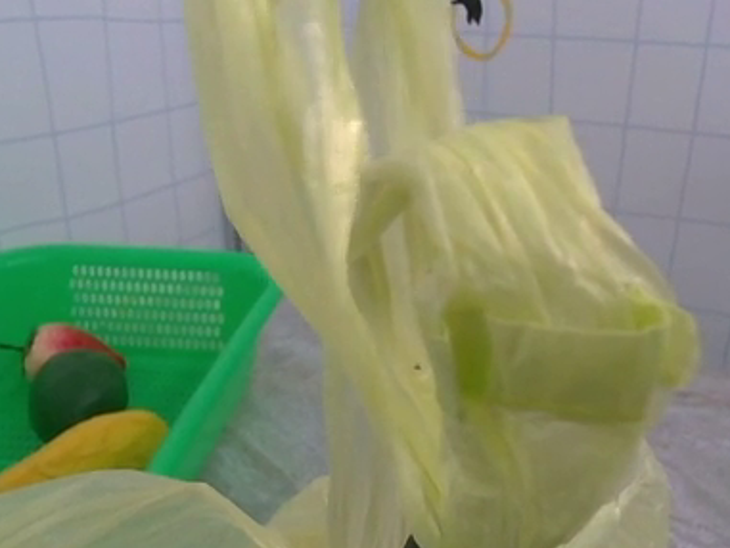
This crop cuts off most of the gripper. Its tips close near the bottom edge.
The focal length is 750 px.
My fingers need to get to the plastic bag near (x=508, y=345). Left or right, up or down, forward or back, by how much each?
Right by 0.4 cm / up by 3.1 cm / back by 0.5 cm
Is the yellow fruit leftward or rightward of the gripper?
Left
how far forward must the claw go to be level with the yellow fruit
30.6 cm
